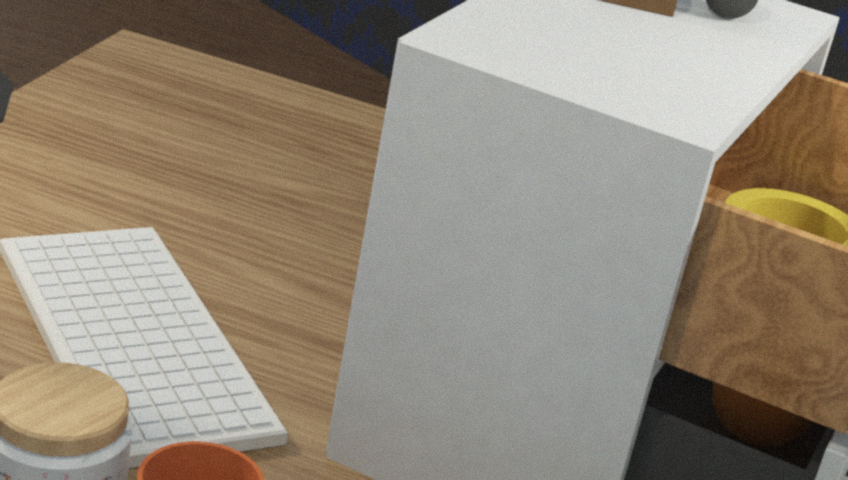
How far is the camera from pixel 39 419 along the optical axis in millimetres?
938

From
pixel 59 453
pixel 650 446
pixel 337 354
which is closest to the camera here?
pixel 59 453

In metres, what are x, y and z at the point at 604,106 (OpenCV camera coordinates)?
(0.108, -0.080, 0.944)

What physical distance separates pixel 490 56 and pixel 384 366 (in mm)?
229

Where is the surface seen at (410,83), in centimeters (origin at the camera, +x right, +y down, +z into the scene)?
(-0.8, -9.7, 98.5)

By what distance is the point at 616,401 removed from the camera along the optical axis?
1.00 m

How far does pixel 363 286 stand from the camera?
1.06m

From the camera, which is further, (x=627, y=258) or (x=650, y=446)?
(x=650, y=446)

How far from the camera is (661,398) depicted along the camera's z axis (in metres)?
1.25

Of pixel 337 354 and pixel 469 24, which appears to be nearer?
pixel 469 24

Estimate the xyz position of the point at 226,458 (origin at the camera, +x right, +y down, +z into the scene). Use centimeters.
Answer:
(-12.2, 13.5, 97.7)

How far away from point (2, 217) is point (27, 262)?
10.3 cm

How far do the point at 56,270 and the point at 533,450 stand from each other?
433 mm

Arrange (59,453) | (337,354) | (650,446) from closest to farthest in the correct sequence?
(59,453)
(650,446)
(337,354)

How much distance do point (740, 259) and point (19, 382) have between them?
0.44 meters

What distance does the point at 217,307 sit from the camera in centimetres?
127.8

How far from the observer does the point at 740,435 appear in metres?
1.19

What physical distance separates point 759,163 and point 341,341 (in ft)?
1.17

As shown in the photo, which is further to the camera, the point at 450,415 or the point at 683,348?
the point at 450,415

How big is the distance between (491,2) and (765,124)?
26.2cm

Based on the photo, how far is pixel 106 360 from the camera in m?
1.15

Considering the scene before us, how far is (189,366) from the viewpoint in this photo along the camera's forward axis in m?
1.17

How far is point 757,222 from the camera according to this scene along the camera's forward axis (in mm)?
937
